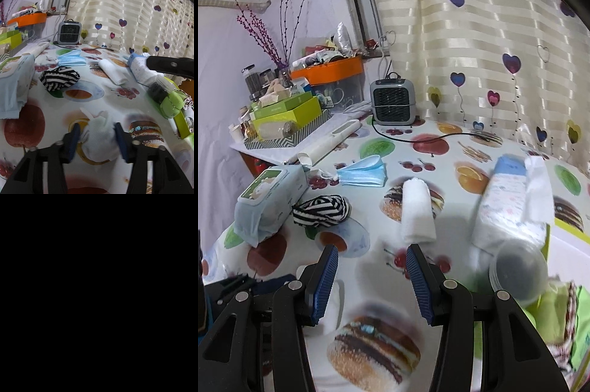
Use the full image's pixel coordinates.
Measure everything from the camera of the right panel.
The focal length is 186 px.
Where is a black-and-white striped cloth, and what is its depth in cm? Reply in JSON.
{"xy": [322, 211], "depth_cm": 25.5}
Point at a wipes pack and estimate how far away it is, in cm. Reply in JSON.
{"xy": [273, 193], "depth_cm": 26.5}
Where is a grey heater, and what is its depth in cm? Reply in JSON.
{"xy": [395, 102], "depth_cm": 42.9}
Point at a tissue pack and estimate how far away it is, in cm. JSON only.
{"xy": [508, 199], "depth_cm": 16.7}
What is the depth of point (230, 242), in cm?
28.4
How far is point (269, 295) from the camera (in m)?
0.069
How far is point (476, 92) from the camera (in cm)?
40.8
